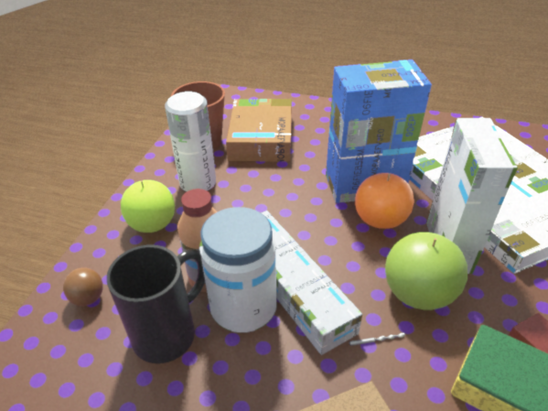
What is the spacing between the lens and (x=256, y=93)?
0.89 m

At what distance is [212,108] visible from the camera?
70.1cm

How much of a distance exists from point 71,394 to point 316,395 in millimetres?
239

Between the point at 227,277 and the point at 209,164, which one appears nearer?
the point at 227,277

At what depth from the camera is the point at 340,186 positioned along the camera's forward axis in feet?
2.10

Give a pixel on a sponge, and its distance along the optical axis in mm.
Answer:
[529, 390], 422 mm

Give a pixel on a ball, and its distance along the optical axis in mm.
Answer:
(82, 286), 508 mm

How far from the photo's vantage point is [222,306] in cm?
47.7

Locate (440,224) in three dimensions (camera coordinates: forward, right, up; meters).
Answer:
(0.573, 0.194, -0.023)

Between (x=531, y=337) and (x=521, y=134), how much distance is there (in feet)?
1.34

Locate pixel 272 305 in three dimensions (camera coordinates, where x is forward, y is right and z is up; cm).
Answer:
(50.1, -0.2, -10.4)

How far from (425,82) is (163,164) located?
0.39 meters

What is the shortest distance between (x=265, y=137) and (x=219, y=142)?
0.09 meters

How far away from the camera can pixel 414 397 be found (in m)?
0.45

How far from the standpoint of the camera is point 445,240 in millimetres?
506

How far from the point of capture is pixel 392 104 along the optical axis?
0.57 m

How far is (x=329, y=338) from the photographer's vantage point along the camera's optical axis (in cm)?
47.4
